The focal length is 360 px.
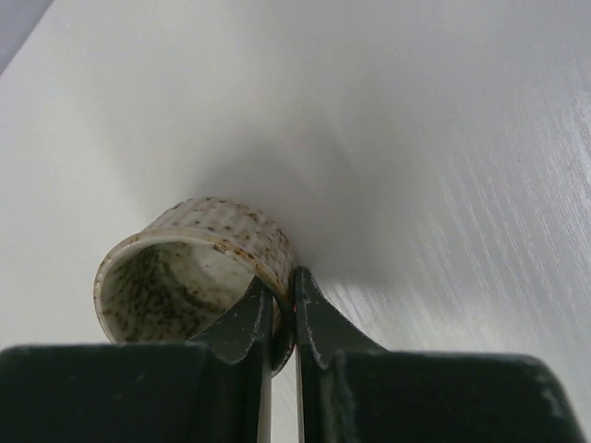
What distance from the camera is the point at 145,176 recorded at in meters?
0.18

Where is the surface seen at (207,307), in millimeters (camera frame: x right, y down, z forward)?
(-39, 37, 161)

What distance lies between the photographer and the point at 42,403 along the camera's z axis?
0.099 feet

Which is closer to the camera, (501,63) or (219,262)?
(501,63)

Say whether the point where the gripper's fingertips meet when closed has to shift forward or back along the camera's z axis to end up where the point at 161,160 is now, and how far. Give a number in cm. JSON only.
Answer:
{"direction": "forward", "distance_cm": 2.1}

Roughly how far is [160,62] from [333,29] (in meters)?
0.08

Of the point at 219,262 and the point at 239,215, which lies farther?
the point at 219,262

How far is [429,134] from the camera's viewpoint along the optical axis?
118mm

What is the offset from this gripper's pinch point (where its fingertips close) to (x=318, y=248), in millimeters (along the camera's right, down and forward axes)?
(13, -10, 0)

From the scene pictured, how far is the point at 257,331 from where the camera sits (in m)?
0.08

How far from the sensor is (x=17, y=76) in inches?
7.70

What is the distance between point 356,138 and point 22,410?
118 millimetres

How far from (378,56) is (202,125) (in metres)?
0.08

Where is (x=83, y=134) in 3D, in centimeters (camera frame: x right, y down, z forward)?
(-11.1, -4.7, 18.7)

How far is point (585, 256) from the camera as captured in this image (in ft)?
0.36

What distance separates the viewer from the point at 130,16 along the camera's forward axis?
153mm

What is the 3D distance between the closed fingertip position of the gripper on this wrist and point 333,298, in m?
0.02

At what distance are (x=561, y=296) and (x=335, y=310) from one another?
7.8 centimetres

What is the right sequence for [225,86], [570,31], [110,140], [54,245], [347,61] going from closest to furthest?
[570,31]
[347,61]
[225,86]
[110,140]
[54,245]

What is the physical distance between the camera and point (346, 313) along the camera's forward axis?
6.01 inches

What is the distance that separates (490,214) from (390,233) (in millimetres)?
34

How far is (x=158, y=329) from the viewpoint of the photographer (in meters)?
0.15

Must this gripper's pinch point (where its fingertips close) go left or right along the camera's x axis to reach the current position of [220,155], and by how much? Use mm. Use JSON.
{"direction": "left", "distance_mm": 29}

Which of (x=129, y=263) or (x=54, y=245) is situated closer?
(x=129, y=263)

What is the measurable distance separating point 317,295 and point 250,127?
0.243 ft

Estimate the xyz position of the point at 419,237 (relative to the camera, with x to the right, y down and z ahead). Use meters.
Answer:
(0.045, 0.005, 0.130)

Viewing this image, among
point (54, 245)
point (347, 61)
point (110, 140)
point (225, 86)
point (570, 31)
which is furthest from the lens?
point (54, 245)
